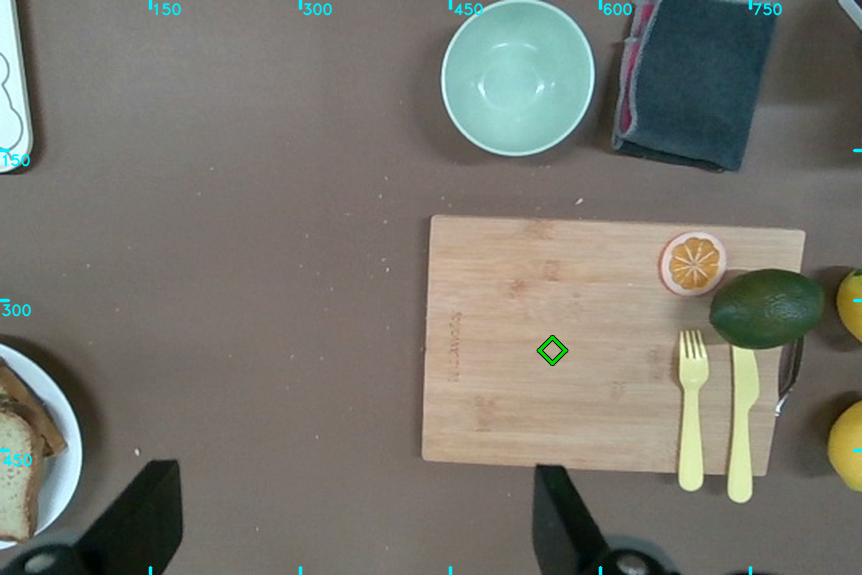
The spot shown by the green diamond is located 0.41 m from the end effector's fingertips.
